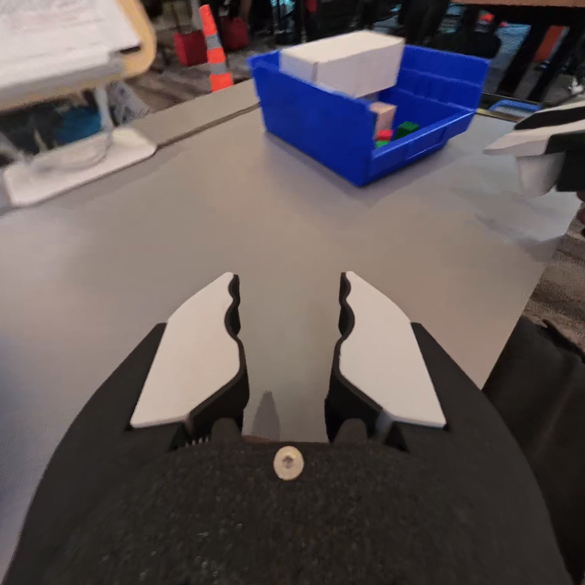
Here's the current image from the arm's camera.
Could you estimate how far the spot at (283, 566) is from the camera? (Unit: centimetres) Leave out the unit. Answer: 4
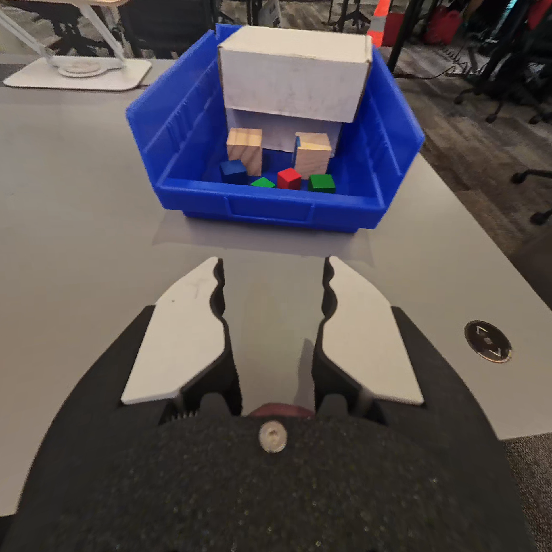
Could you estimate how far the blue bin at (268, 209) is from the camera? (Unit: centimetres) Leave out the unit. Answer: 21
